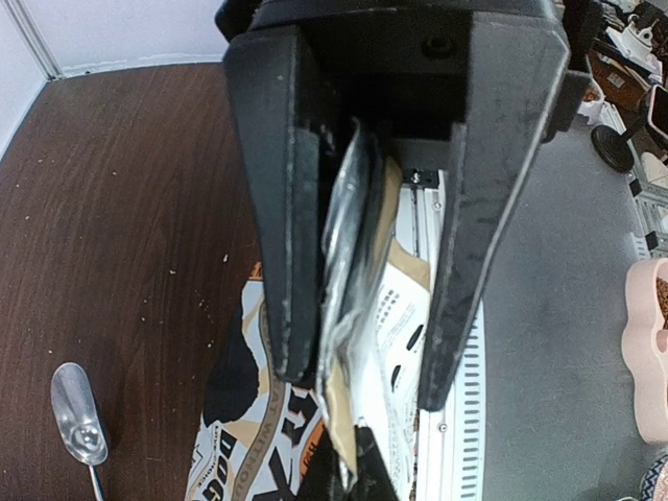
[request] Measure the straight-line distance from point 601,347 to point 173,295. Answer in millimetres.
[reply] Approximately 569 millimetres.
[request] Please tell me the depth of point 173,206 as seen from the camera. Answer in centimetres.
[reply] 41.9 centimetres, roughly.
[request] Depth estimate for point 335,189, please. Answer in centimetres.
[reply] About 7.9 centimetres.
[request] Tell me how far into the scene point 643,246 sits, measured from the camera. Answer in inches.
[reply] Roughly 18.3 inches.
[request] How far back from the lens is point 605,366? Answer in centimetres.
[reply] Point 605,366 sits about 38.5 centimetres away.
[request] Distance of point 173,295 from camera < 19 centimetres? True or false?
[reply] False
